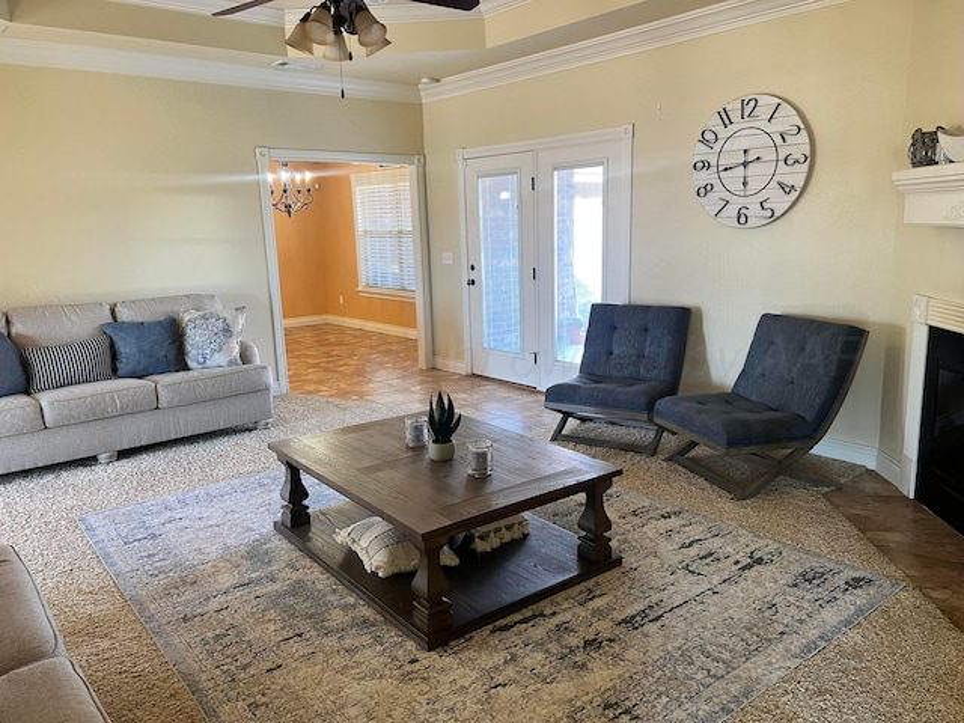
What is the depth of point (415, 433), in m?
3.111
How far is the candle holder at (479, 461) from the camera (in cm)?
271.9
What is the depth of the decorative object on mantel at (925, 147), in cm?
316.6
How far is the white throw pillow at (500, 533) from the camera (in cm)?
296.5
